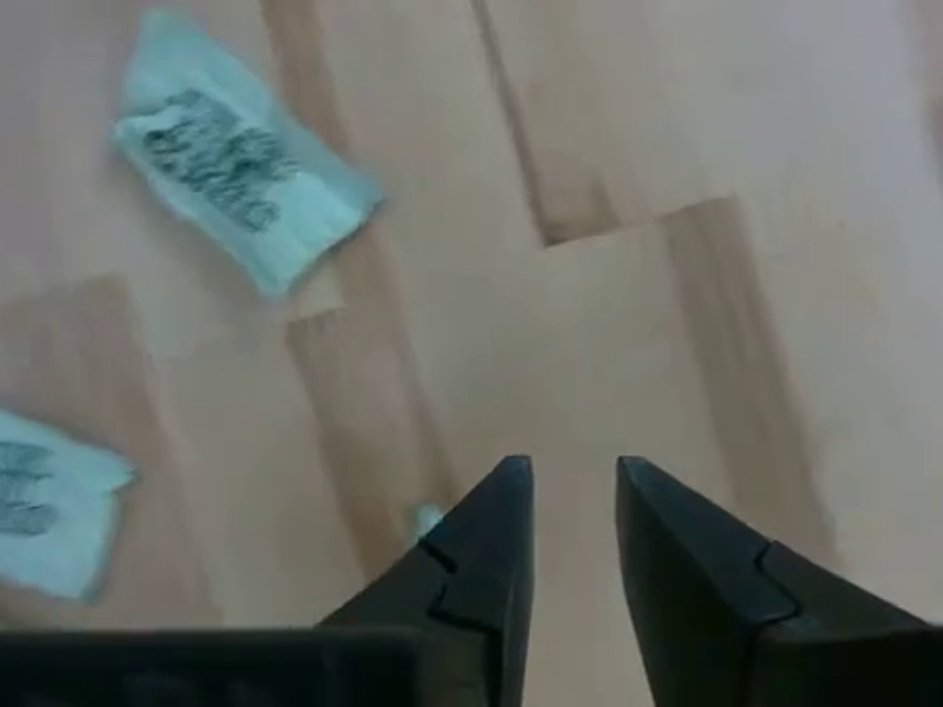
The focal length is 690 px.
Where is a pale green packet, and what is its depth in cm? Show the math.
Location: (243, 172)
Edge pixels: (129, 67), (330, 248)
Span in pixels = √((330 − 129)² + (248 − 67)²) = 270 px
Real span ≈ 5.8 cm
Distance from the camera = focal length × real span / span in pixels = 690 × 5.8 / 270 = 14.8 cm
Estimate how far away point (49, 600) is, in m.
0.143
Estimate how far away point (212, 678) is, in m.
0.036
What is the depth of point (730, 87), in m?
0.147
